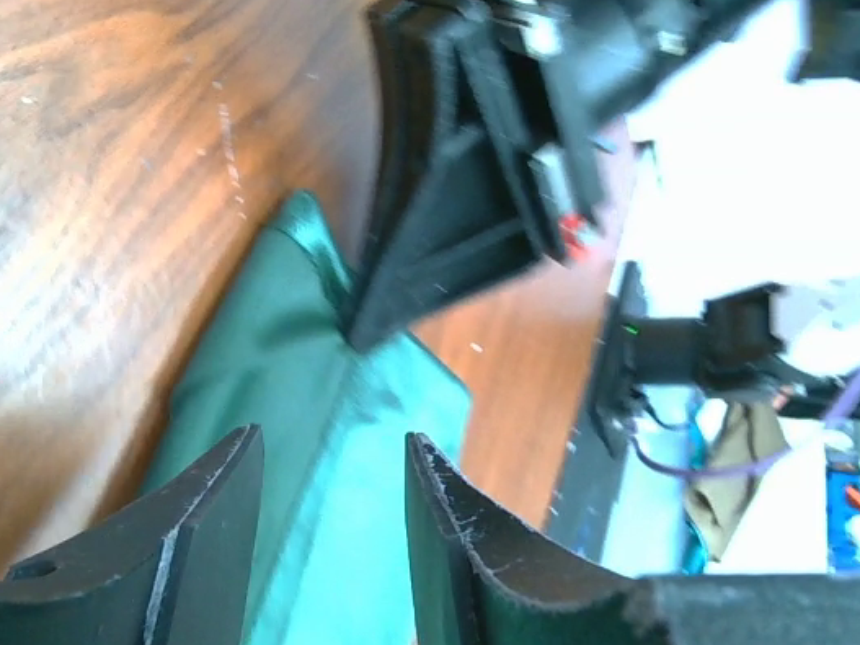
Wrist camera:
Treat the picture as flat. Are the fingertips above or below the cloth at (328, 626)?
above

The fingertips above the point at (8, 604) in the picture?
yes

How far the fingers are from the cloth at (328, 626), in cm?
around 11.9 centimetres

